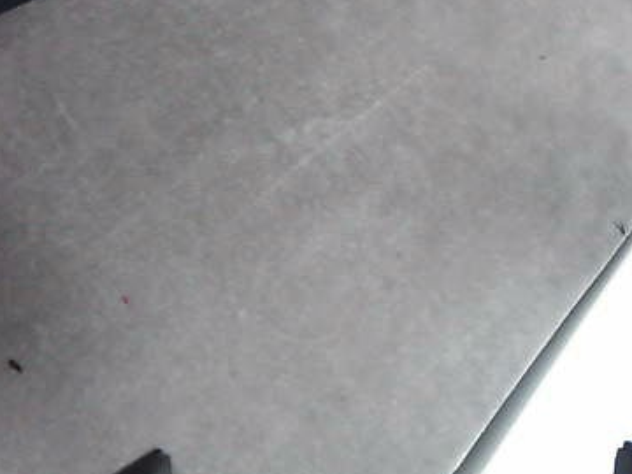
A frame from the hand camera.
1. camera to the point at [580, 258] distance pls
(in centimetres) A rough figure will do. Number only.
42
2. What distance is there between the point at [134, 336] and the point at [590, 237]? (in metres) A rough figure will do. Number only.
0.25
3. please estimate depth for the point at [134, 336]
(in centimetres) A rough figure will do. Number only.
30
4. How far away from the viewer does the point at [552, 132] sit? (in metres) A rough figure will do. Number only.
0.44
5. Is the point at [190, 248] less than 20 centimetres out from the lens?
no
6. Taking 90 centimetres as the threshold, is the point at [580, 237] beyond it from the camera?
no
